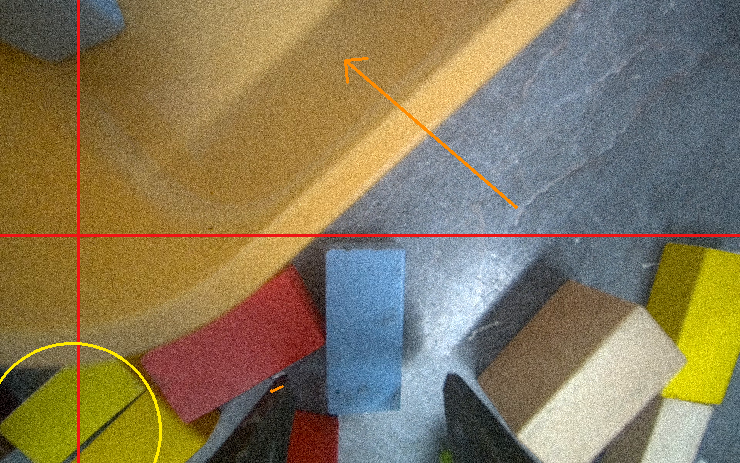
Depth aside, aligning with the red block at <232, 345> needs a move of 1.9 inches to the left and 0.5 inches up.
